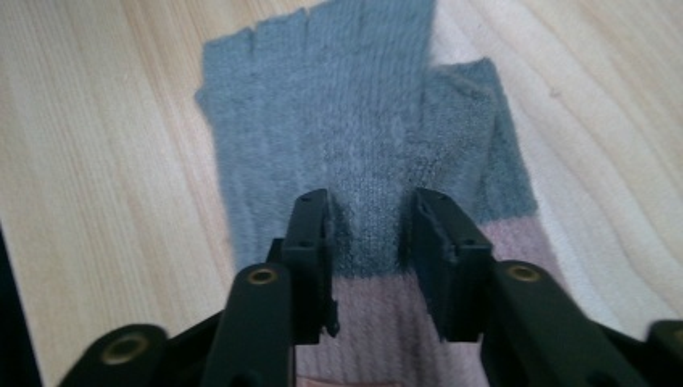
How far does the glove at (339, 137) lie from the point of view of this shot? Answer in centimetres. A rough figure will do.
11 cm
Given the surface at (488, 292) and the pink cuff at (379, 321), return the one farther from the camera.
The pink cuff at (379, 321)
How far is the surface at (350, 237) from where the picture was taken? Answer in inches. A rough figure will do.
4 in
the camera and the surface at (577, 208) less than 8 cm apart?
No
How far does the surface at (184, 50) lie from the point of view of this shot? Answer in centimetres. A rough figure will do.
15 cm
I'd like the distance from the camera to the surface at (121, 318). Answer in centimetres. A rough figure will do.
14 cm
